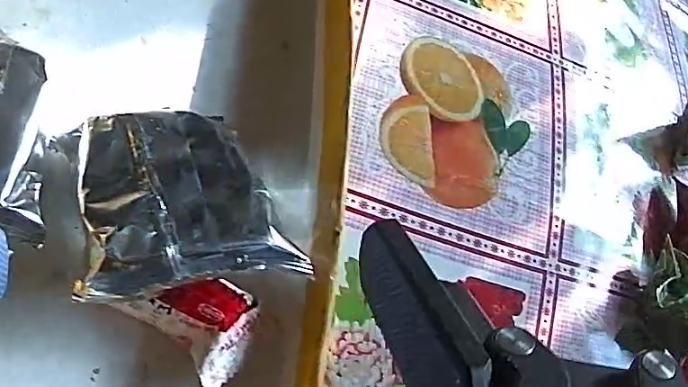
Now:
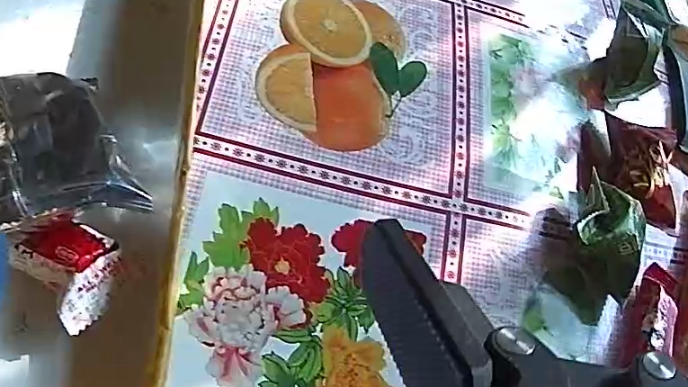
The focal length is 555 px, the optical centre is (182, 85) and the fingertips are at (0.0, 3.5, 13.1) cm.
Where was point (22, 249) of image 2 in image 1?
[159, 304]
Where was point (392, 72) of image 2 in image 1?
[500, 130]
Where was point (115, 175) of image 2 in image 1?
[274, 234]
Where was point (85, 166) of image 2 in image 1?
[245, 225]
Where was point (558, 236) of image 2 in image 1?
[628, 296]
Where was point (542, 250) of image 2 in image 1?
[615, 309]
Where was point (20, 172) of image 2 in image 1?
[172, 226]
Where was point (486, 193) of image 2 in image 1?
[576, 255]
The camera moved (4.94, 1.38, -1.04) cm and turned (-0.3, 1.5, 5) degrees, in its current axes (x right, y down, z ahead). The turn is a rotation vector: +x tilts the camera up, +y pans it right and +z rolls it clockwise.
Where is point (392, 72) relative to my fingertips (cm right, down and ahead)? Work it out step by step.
In image 1: (500, 130)
Lens distortion: too large to triangulate
Depth by eye ≈ 25.1 cm
Right of the camera ≈ 10.0 cm
Down from the camera ≈ -0.6 cm
Offset = (right, down, depth) - fingertips = (10.0, -0.6, 25.1) - (0.0, 3.5, 13.1) = (10.0, -4.1, 12.0) cm
Between the fingers? no
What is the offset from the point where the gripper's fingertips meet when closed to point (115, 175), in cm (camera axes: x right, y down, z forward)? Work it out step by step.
In image 1: (274, 234)
Lens distortion: small
Without the rotation = (274, 234) rotated by (0.3, -1.5, -5) degrees = (271, 222)
Disparity in x = 271 - 115 = 156 px
Pixels from centre = 271 - 182 = 89 px
Depth = (focal length * move right - pixels from centre * move ahead) / disparity = (555 * 4.94 - 89 * (-1.04)) / 156 = (2741.7 - (-92.56)) / 156 = 2834.26 / 156 = 18.2 cm
Right of the camera = (x - centre x) * depth / focal length = (115 - 182) * 18.2 / 555 = -2.2 cm
Down from the camera = (y - centre y) * depth / focal length = (175 - 85) * 18.2 / 555 = 3.0 cm
Offset = (right, down, depth) - fingertips = (-2.2, 3.0, 18.2) - (0.0, 3.5, 13.1) = (-2.2, -0.5, 5.1) cm
Between the fingers? no
